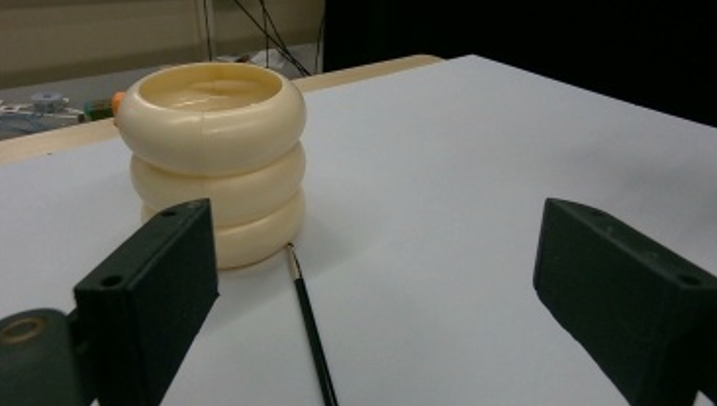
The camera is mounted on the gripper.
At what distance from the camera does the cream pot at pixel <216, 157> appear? 20.6cm.
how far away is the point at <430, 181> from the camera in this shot Roughly 35.9cm.
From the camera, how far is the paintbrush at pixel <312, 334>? The depth is 21.7cm.
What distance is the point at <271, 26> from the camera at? I'd say 174.4cm.
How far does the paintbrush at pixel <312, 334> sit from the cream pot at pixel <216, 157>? They're about 10.1cm apart.
